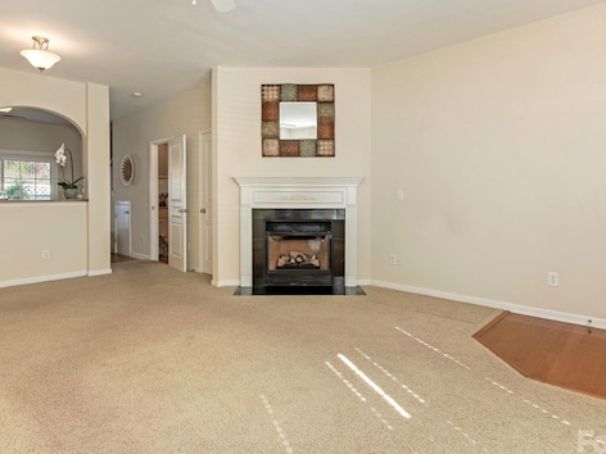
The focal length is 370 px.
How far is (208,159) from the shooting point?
5251 mm

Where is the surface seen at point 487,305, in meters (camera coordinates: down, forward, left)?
(0.78, 3.79, -1.86)

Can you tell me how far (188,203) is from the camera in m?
5.59

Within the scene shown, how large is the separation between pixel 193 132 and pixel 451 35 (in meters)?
3.66

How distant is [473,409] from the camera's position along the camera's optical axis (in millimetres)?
2013

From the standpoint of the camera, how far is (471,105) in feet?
12.2

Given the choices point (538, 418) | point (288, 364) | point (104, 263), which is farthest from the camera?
point (104, 263)

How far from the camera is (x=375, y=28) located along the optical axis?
332 cm

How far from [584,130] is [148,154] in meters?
6.12

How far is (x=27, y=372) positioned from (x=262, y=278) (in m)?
2.48

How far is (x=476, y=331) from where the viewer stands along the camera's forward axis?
3127mm

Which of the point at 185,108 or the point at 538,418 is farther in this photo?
the point at 185,108

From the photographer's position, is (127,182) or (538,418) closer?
(538,418)

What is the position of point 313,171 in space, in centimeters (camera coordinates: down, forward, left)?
(-71, 450, -13)

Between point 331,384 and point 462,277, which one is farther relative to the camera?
point 462,277

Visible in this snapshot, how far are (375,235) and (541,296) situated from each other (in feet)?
5.89

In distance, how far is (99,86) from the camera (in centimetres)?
505

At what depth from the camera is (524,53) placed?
11.0 ft

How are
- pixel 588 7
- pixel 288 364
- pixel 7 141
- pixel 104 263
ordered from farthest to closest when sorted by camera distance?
pixel 7 141 → pixel 104 263 → pixel 588 7 → pixel 288 364

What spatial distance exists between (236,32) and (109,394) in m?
3.10

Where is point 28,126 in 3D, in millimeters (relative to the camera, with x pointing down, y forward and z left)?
(-2026, 7068, 5461)

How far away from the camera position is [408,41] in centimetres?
364

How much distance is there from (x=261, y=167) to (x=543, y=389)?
342cm
